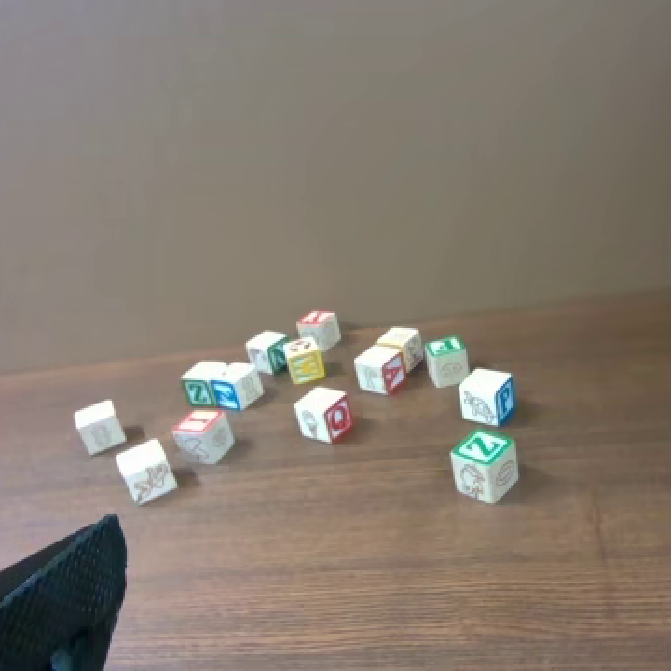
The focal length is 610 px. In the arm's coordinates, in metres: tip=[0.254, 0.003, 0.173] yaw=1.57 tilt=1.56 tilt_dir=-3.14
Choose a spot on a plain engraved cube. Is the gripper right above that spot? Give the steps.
Plain engraved cube: at (483, 455)
Where the gripper would land: below the picture
Gap right in the picture: about 0.014 m
Gap up in the picture: about 0.233 m
Picture right, in the arm's axes = (cos(yaw), sin(yaw)) = (cos(1.57), sin(1.57)) = (0.001, 1.000)
Picture up, in the arm's axes = (-sin(yaw), cos(yaw)) = (-1.000, 0.001)
Move = gap right * picture right + gap up * picture up = 0.014 * (0.001, 1.000) + 0.233 * (-1.000, 0.001) = (-0.233, 0.014) m
Target = tip + move = (0.254, 0.003) + (-0.233, 0.014) = (0.021, 0.017) m
Distance to move = sqrt((-0.233)^2 + 0.014^2) = 0.233 m
Lined up (within 0.02 m)? 0.233 >= 0.02, so no
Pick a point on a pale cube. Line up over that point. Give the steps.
Pale cube: at (321, 409)
Where the gripper would land: below the picture
Gap right in the picture: about -0.101 m
Gap up in the picture: about 0.317 m
Picture right, in the arm's axes = (cos(yaw), sin(yaw)) = (cos(1.57), sin(1.57)) = (0.001, 1.000)
Picture up, in the arm's axes = (-sin(yaw), cos(yaw)) = (-1.000, 0.001)
Move = gap right * picture right + gap up * picture up = -0.101 * (0.001, 1.000) + 0.317 * (-1.000, 0.001) = (-0.317, -0.101) m
Target = tip + move = (0.254, 0.003) + (-0.317, -0.101) = (-0.063, -0.098) m
Distance to move = sqrt((-0.317)^2 + (-0.101)^2) = 0.333 m
Already lined up (within 0.02 m)? 0.333 >= 0.02, so no
